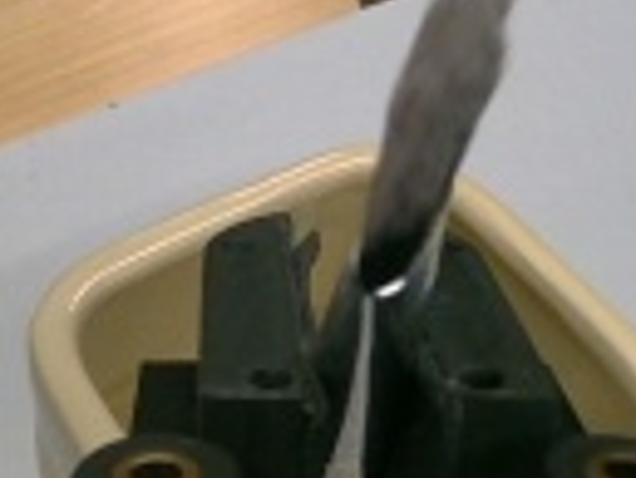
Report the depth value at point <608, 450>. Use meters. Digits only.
0.074
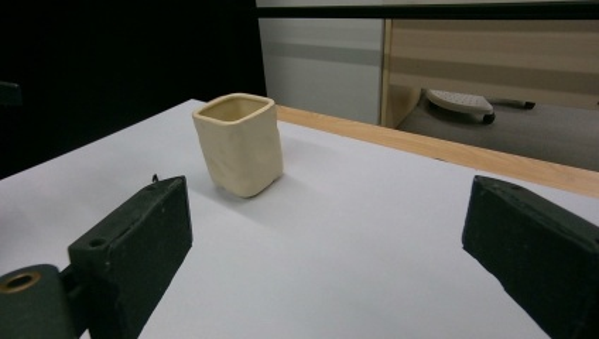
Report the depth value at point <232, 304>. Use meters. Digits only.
0.267
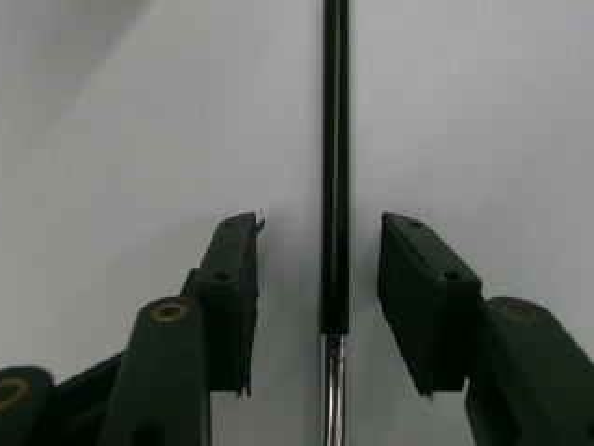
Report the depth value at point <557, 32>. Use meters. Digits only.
0.117
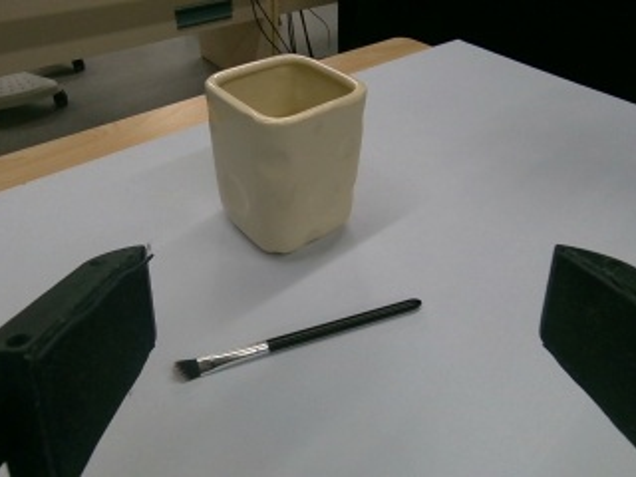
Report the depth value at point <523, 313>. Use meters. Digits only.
0.281
